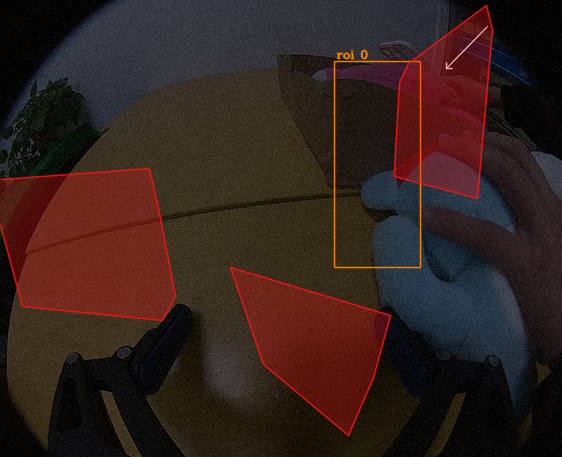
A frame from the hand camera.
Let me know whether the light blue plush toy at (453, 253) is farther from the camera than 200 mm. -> no
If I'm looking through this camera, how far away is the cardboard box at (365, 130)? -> 135 mm
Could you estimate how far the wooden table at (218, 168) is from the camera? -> 208 mm
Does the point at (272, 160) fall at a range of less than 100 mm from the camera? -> no
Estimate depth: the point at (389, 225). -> 110 mm
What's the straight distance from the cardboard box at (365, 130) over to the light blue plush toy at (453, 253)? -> 103 mm
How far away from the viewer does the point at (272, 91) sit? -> 393 mm
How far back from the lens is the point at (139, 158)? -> 237 mm
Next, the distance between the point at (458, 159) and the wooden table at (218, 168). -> 211 mm
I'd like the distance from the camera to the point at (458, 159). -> 99 mm
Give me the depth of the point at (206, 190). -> 188 mm
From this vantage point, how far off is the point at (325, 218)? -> 165 mm
